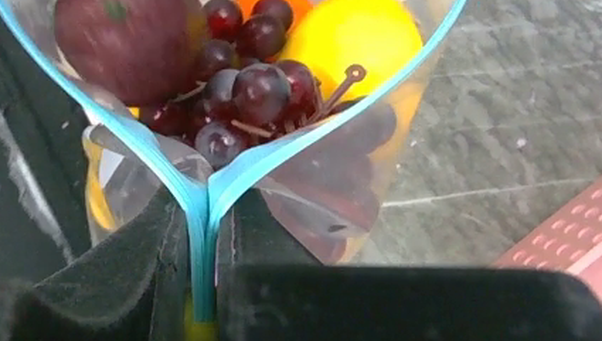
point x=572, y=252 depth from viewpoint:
14in
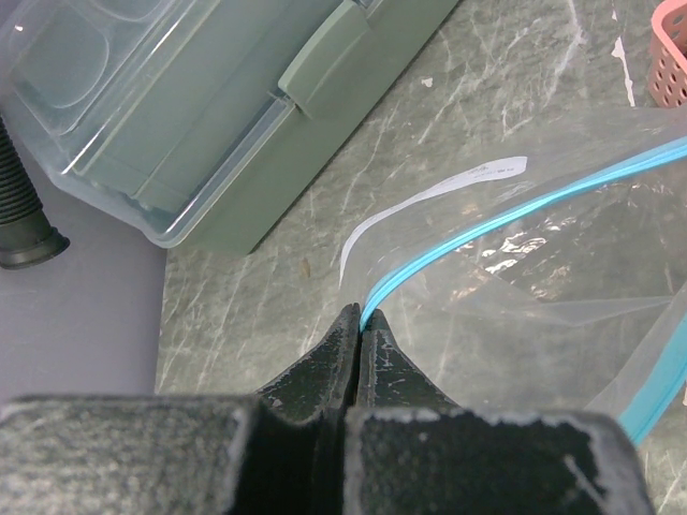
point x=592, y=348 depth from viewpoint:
14in
